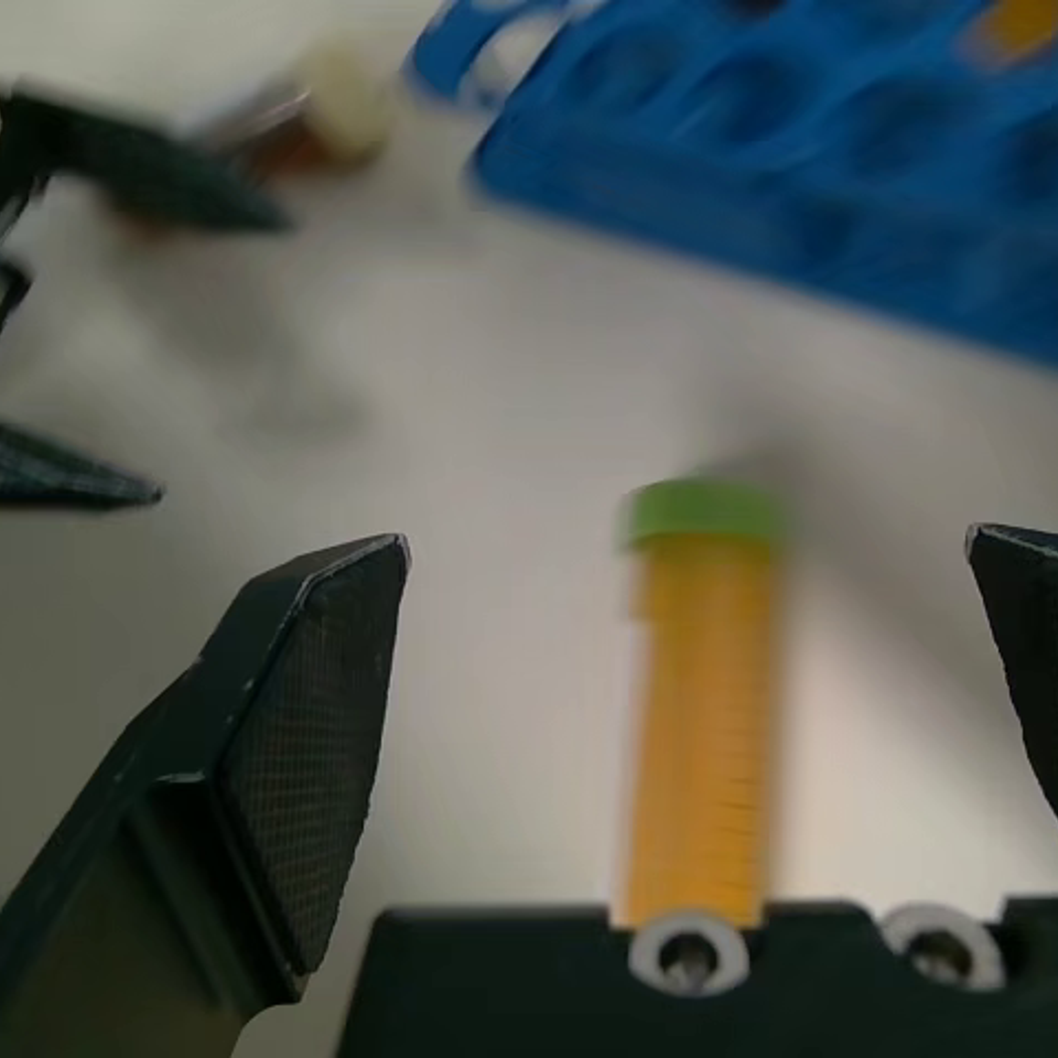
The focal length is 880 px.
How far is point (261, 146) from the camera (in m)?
0.277
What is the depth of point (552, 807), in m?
0.187
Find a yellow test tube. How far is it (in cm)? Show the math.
Pixel: (704, 534)
Opposite edges: (644, 703), (771, 708)
Apparent size = sqrt((771 - 644)**2 + (708 - 703)**2) = 127 px
Real size ~ 2.5 cm
Depth = focal length * real size / apparent size = 880 * 2.5 / 127 = 17.3 cm
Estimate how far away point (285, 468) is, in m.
0.242
